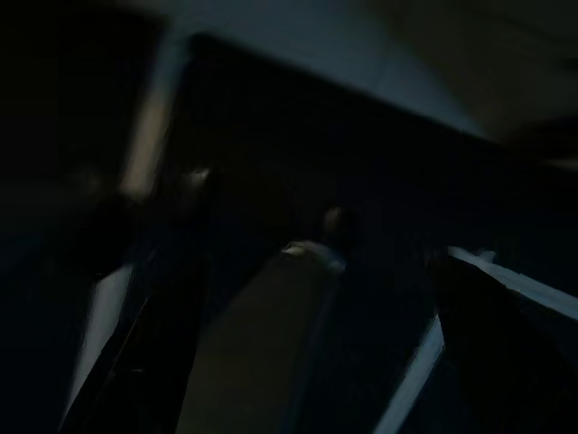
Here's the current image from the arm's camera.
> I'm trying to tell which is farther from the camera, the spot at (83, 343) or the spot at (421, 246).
The spot at (83, 343) lies farther out.
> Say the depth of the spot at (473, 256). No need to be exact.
Around 640 mm.
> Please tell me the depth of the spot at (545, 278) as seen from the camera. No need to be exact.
622 mm from the camera.
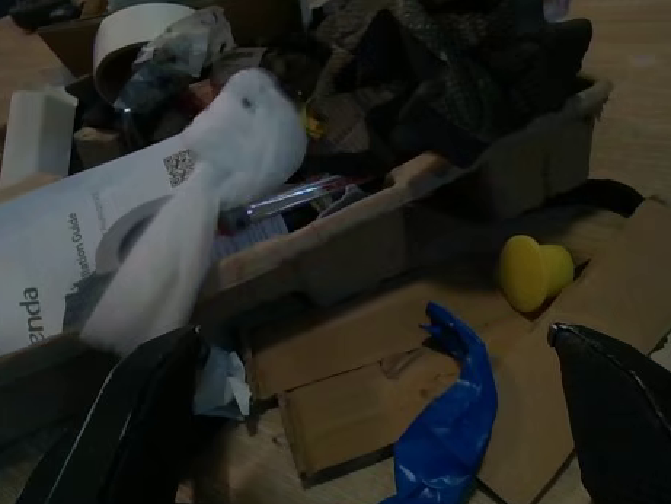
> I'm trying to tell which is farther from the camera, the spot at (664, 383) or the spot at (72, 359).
The spot at (72, 359) lies farther out.
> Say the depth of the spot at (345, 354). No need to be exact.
Around 230 mm.
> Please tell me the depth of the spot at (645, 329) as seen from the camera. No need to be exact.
198 mm from the camera.
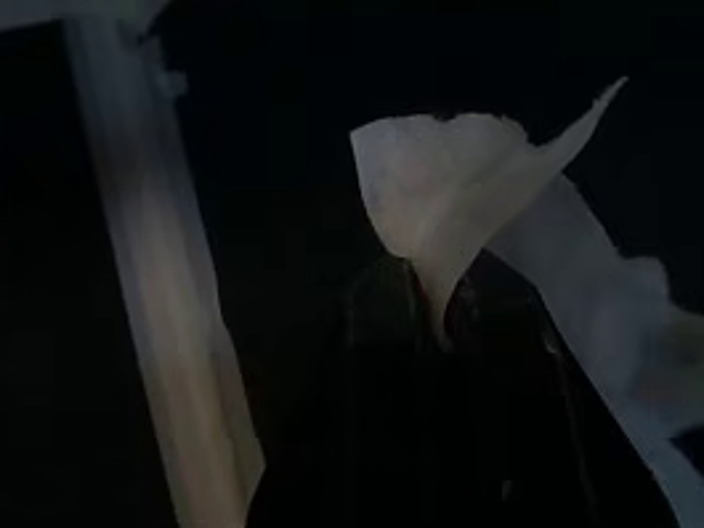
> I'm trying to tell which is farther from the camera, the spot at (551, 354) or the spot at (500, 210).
The spot at (500, 210) lies farther out.
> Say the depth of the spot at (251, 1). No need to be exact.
Around 700 mm.
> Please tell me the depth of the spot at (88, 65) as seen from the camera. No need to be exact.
693 mm from the camera.
